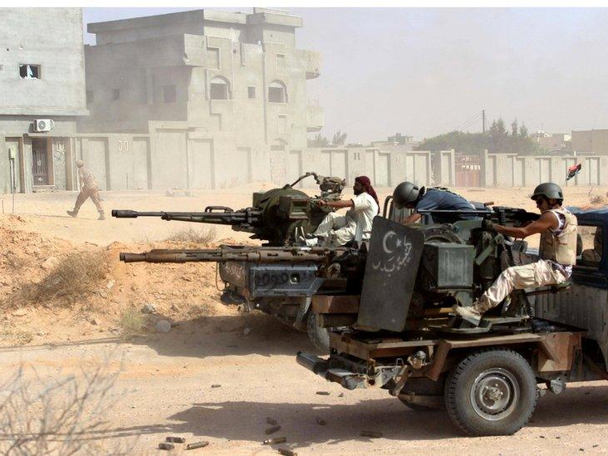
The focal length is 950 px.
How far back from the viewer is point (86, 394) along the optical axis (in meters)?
5.96

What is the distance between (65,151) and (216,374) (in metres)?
30.8

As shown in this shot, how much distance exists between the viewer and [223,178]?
152ft

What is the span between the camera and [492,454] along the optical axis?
7.23 meters

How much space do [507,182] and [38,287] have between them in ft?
158

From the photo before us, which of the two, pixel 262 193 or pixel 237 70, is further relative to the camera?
pixel 237 70

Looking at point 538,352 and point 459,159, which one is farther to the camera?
point 459,159

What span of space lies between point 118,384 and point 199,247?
565cm

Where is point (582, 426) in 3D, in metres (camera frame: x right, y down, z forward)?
(2.41, 1.72, 8.20)

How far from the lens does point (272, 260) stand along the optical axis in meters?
9.91

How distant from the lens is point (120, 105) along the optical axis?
53599 millimetres

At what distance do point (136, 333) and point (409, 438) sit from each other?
6.14m

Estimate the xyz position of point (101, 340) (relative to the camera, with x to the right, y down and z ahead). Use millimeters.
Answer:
(-2711, 1515, 12864)

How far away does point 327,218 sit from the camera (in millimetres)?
12410

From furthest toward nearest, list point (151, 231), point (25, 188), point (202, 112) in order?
point (202, 112) → point (25, 188) → point (151, 231)

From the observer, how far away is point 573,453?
7.29 metres

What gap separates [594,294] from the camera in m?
8.12

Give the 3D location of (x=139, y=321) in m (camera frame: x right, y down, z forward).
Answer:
(-2.29, 1.31, 13.40)

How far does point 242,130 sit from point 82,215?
29095 millimetres

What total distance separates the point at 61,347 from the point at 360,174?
38.3m

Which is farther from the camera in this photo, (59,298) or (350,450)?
(59,298)

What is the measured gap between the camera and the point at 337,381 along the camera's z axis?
7656 mm

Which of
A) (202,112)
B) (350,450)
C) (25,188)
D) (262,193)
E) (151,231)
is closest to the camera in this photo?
(350,450)
